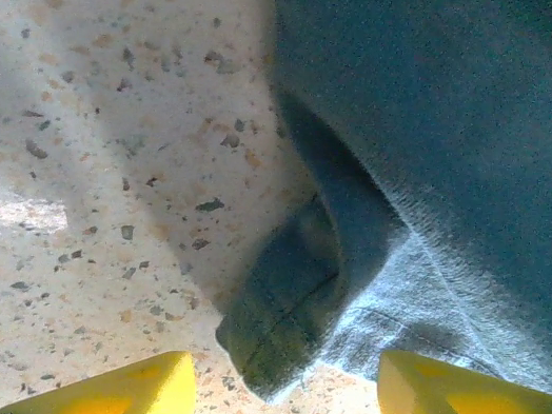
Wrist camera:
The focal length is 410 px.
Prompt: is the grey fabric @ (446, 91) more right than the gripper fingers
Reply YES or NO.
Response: YES

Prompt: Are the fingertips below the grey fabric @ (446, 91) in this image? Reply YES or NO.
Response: YES

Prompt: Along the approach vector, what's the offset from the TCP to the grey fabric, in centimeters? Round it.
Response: 2 cm

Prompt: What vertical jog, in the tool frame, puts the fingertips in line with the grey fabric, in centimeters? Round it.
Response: up: 6 cm

